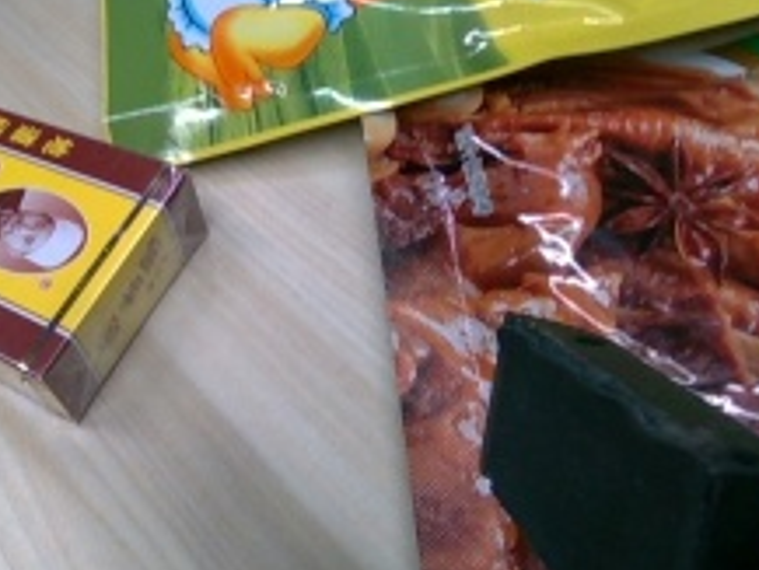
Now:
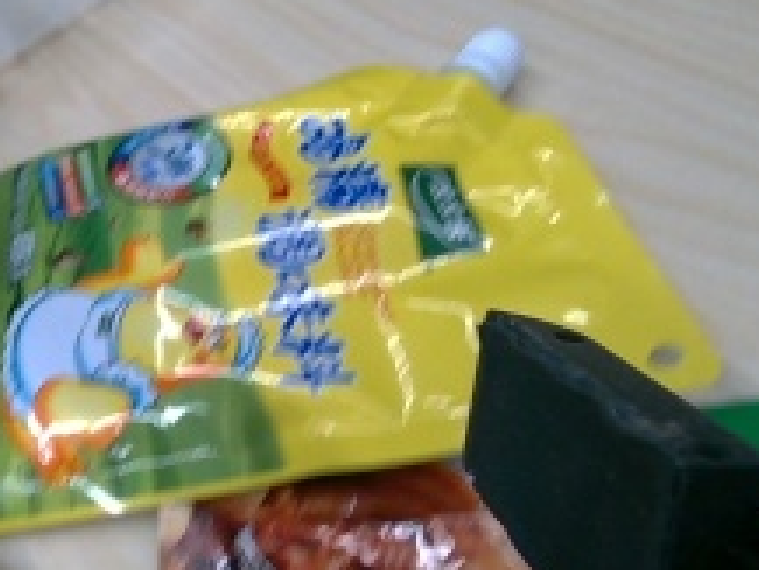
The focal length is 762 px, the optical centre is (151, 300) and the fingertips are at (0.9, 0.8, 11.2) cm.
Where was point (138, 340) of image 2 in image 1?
out of view
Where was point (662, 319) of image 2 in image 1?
out of view
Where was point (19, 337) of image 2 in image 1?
out of view
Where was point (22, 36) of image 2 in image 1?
out of view
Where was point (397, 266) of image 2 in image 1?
out of view
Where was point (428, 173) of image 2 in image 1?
out of view
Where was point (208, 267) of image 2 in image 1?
out of view
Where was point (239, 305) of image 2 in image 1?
out of view
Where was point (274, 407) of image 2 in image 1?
[487, 13]
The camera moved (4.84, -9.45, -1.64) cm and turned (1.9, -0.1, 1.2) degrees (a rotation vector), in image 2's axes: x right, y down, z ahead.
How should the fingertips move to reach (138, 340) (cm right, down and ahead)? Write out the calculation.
In image 1: out of view, so can't triangulate
Depth by eye ~ 21.9 cm
Right of the camera = (x - centre x) * depth / focal length = (138 - 151) * 21.9 / 762 = -0.4 cm
Down from the camera = (y - centre y) * depth / focal length = (340 - 300) * 21.9 / 762 = 1.1 cm
Offset = (right, down, depth) - fingertips = (-0.4, 1.1, 21.9) - (0.9, 0.8, 11.2) = (-1.3, 0.3, 10.7) cm
Between the fingers? no
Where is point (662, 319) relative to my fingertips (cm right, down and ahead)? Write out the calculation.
In image 1: out of view, so can't triangulate
Depth by eye ~ 19.3 cm
Right of the camera ~ 13.1 cm
Down from the camera ~ 0.5 cm
Offset = (right, down, depth) - fingertips = (13.1, 0.5, 19.3) - (0.9, 0.8, 11.2) = (12.2, -0.3, 8.1) cm
Between the fingers? no
